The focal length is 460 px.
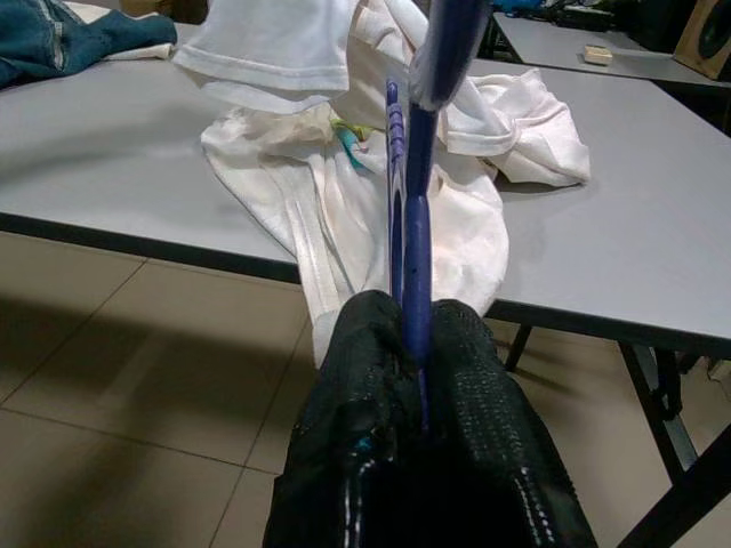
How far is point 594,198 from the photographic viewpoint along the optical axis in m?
0.396

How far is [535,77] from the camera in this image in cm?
48.6

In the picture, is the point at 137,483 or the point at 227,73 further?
the point at 137,483

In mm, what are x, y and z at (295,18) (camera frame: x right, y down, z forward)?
(-43, -159, 293)

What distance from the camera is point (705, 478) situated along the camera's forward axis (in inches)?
16.63

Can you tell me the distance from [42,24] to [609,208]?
0.686 metres

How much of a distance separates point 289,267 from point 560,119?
34.9cm

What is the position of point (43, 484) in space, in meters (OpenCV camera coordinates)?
(-0.587, 0.395, 0.855)

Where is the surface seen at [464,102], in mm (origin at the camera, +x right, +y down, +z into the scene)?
(69, -115, 319)

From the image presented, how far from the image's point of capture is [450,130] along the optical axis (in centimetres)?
31.7

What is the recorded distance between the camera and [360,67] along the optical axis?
307 mm

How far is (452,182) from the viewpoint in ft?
1.003

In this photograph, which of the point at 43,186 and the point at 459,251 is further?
the point at 43,186

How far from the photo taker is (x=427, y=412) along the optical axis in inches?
2.65

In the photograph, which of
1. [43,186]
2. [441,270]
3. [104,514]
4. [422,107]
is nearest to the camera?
[422,107]

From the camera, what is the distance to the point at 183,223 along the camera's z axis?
307 mm

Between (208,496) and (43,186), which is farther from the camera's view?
(208,496)

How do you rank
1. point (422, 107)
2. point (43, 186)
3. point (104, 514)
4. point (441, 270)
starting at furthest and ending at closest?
point (104, 514) → point (43, 186) → point (441, 270) → point (422, 107)

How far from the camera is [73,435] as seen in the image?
36.82 inches

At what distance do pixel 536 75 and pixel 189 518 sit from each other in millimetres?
881

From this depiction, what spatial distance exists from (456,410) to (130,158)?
16.01 inches

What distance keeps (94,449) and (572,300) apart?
0.973 m

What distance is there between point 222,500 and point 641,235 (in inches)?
32.39
